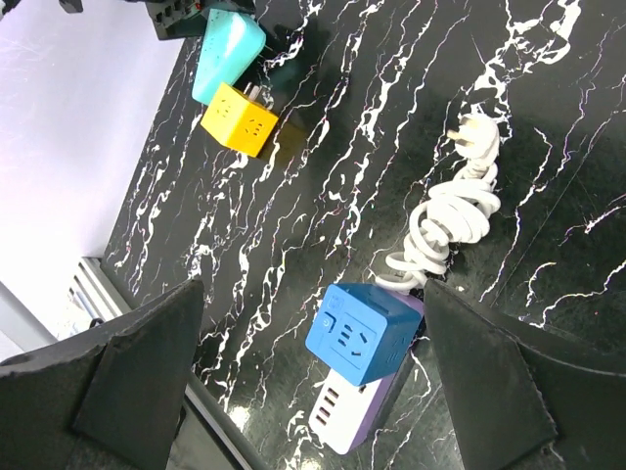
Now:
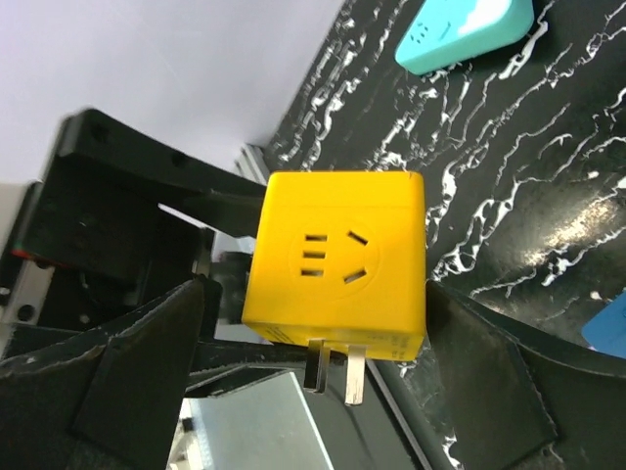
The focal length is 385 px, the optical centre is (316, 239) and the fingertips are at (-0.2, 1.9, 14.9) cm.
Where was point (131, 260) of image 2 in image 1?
out of view
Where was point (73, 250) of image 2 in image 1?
out of view
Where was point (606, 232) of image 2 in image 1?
[337, 275]
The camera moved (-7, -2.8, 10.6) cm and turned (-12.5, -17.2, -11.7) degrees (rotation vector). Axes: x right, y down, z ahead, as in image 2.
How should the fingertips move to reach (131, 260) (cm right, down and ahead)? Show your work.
Match in image 1: out of view, so can't triangulate
Depth by eye ≈ 16.7 cm
Right of the camera = (x − centre x) × depth / focal length = (131 − 316) × 16.7 / 385 = -8.0 cm
Down from the camera = (y − centre y) × depth / focal length = (260 − 239) × 16.7 / 385 = 0.9 cm
From the fingertips = (right, down, depth) − fingertips = (-8.0, 0.9, 16.7) − (-0.2, 1.9, 14.9) = (-7.8, -1.0, 1.8) cm
Is that point where the fingertips would close? no
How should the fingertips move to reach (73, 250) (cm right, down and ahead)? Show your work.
Match in image 1: out of view, so can't triangulate
Depth by eye ≈ 14.8 cm
Right of the camera ≈ -9.5 cm
Down from the camera ≈ 0.4 cm
From the fingertips = (right, down, depth) − fingertips = (-9.5, 0.4, 14.8) − (-0.2, 1.9, 14.9) = (-9.3, -1.5, -0.1) cm
Is that point where the fingertips would close? no
